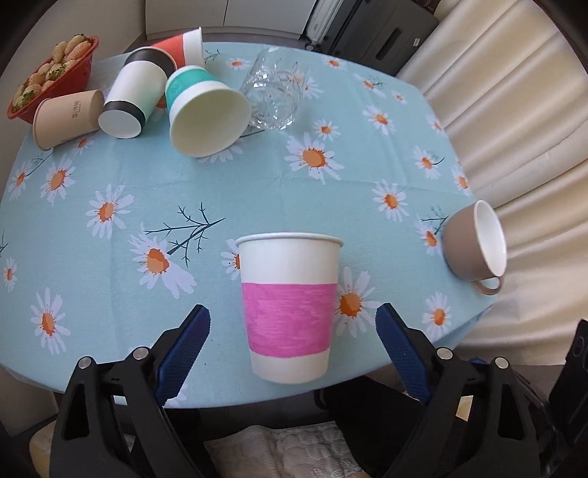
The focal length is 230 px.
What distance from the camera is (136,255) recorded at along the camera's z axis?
15.7cm

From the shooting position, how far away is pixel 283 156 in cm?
22.3

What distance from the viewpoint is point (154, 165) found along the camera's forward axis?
7.10 inches

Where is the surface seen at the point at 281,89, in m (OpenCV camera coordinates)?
(-0.013, -0.149, 0.180)

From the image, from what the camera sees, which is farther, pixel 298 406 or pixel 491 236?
pixel 298 406

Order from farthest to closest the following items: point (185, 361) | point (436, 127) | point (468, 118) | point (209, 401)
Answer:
point (468, 118)
point (436, 127)
point (209, 401)
point (185, 361)

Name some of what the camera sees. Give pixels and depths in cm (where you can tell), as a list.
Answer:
- teal cup (202, 110): 14.9 cm
- black-banded cup (132, 99): 13.9 cm
- pink band (290, 305)
- red cup (176, 44)
- kraft cup (66, 118)
- glass tumbler (276, 96)

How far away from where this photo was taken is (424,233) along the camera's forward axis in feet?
0.84

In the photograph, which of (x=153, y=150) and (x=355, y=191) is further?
(x=355, y=191)

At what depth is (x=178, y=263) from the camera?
16.7 centimetres

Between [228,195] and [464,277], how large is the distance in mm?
298

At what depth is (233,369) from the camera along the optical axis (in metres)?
0.16

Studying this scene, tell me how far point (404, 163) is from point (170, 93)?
301 millimetres

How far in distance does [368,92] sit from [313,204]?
0.869 feet

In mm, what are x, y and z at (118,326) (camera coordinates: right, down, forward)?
(-146, 67, 136)

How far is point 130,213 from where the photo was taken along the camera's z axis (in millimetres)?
163

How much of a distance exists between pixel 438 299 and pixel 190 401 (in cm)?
28.8

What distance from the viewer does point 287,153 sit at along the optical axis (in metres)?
0.23
